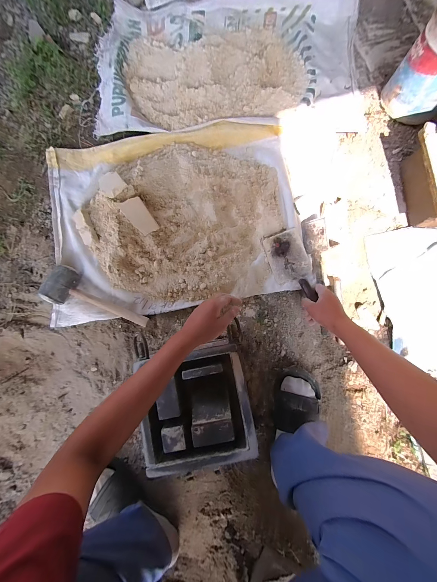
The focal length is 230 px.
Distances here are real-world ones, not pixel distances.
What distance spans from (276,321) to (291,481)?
350 millimetres

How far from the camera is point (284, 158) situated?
68.1 centimetres

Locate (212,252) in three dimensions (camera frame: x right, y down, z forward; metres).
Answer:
(-0.017, -0.110, 0.649)

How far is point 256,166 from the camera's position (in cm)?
68.7

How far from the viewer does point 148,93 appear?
28.16 inches

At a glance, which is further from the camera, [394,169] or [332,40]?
[332,40]

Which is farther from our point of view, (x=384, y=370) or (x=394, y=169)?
(x=394, y=169)

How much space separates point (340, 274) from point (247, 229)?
29.7 centimetres

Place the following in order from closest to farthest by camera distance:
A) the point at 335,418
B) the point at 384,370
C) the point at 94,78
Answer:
the point at 384,370
the point at 335,418
the point at 94,78

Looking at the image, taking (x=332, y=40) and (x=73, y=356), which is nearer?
(x=73, y=356)

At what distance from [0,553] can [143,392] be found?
0.204 m

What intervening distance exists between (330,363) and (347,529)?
1.544ft

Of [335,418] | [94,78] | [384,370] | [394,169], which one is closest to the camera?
[384,370]

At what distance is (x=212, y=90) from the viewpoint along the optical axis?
2.217 ft

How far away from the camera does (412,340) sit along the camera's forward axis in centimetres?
60.4

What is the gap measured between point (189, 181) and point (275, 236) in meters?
0.296

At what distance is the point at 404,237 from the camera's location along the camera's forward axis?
63.8 centimetres

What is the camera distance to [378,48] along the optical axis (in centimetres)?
74.2

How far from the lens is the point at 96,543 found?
1.231 feet

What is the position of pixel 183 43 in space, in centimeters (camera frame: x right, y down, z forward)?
(-11.6, -81.6, 74.4)

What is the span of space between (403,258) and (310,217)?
0.278 m

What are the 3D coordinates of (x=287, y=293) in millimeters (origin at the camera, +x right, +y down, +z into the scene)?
(198, 8, 650)

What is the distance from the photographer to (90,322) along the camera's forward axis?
2.121ft
